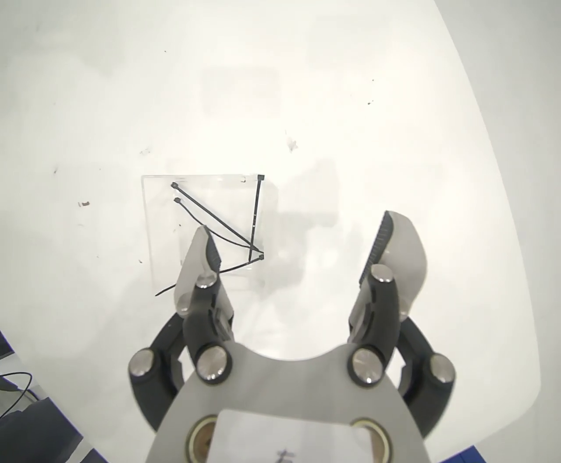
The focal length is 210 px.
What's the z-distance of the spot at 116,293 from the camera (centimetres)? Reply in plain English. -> 20 cm.
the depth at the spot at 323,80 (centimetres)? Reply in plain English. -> Close to 18 cm.
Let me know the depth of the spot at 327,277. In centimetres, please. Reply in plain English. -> I'd estimate 21 cm.
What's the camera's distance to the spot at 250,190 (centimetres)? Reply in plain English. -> Roughly 19 cm from the viewpoint.
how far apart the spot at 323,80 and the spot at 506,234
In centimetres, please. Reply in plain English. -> About 24 cm apart.
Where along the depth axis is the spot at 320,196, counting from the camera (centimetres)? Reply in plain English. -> Maybe 19 cm.
